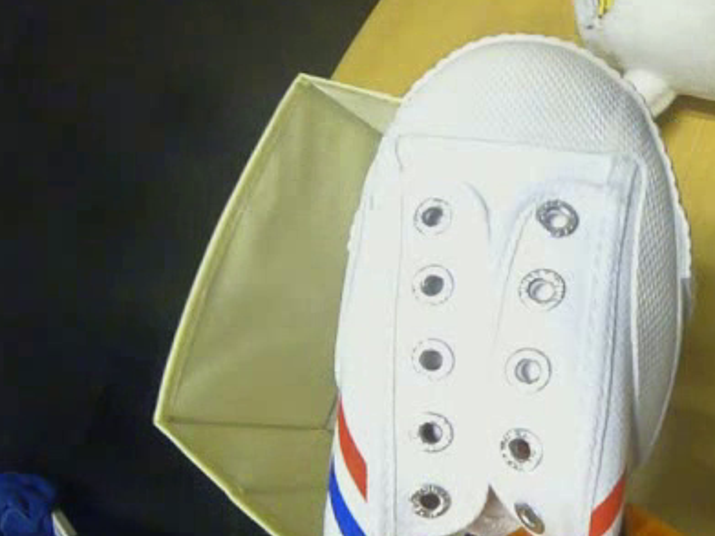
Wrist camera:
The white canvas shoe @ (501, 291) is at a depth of 12 cm.
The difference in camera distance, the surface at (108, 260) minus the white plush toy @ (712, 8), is 67 cm.
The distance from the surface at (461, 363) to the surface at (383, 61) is 58 cm.
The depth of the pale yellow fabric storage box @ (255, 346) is 42 cm.
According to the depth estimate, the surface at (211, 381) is 40 cm from the camera.
